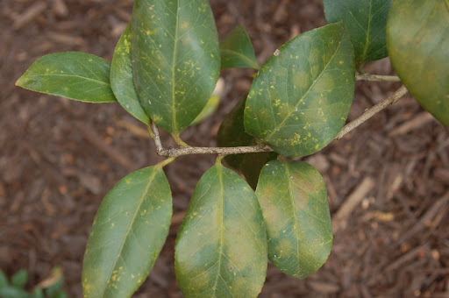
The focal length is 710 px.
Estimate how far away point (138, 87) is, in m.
0.360
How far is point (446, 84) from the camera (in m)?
0.300
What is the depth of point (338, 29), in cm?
34.2
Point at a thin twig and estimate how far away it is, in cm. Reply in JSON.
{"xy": [267, 149], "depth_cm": 37.4}
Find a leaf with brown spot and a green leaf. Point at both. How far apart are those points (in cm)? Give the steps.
Leaf with brown spot: at (295, 216), depth ~ 36.8 cm
Green leaf: at (302, 93), depth ~ 34.7 cm
Gap across the image ~ 6.2 cm
Depth gap = 36.8 - 34.7 = 2.1 cm
Total distance = sqrt(gap across the image**2 + depth gap**2) = sqrt(6.2**2 + 2.1**2) = 6.5 cm
